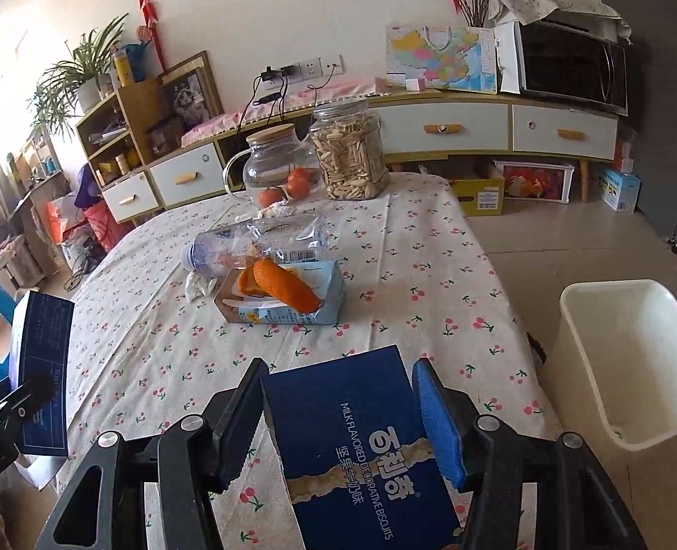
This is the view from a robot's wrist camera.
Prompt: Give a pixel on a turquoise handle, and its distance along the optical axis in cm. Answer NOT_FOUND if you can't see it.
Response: NOT_FOUND

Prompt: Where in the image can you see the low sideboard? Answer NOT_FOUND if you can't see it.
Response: (440, 127)

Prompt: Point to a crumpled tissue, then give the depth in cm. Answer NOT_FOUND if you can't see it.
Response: (197, 284), 34 cm

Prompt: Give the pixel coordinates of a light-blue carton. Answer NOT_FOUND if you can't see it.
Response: (293, 308)

